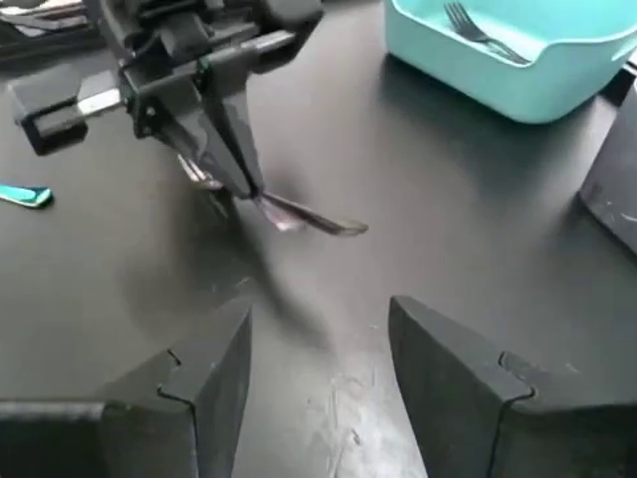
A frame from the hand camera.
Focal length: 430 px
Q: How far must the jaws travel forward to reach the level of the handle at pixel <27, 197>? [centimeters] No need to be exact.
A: About 21 centimeters, forward only.
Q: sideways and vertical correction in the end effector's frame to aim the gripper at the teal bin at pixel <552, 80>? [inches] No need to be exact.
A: Move 7 inches right and 2 inches up.
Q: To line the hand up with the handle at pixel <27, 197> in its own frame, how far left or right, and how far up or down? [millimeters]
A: Shift 198 millimeters left and 24 millimeters down.
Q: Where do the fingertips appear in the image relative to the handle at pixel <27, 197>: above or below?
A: In the image, the fingertips are below the handle at pixel <27, 197>.
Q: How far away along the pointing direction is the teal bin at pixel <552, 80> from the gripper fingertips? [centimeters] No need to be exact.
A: 23 centimeters more.
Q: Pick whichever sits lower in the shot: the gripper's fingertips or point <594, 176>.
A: The gripper's fingertips are lower in the shot.
